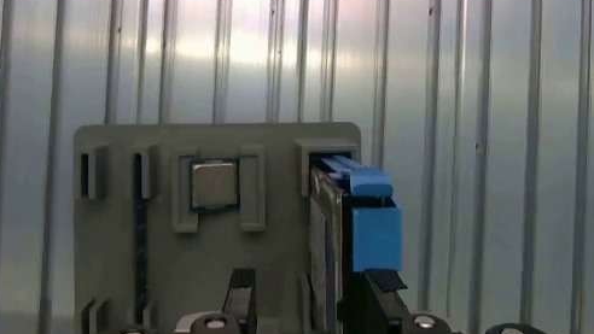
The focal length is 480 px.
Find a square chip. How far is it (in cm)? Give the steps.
Position in the image: (214, 183)
Opposite edges: (213, 160), (215, 208)
Apparent span = √((215 − 213)² + (208 − 160)²) = 48 px
Actual span ≈ 3.4 cm
Distance from the camera = focal length × actual span / apparent span = 480 × 3.4 / 48 = 34.0 cm
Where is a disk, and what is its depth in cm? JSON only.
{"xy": [367, 224], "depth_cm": 19.7}
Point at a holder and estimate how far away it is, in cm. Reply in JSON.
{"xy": [126, 218], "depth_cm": 34.1}
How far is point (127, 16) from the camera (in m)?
0.357
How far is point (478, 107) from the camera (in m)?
0.365
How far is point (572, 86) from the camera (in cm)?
36.6
